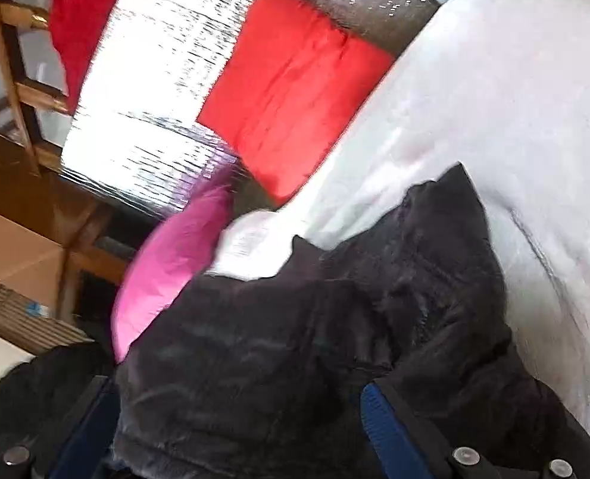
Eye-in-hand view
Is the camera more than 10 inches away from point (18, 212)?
Yes.
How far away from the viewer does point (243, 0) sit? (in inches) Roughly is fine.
29 inches.
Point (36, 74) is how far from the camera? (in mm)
Roughly 3065 millimeters.
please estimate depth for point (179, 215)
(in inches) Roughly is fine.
34 inches from the camera.
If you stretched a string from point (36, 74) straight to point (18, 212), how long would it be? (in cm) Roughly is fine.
Roughly 342 centimeters.
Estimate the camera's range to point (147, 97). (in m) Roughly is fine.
I'd estimate 0.90 meters.
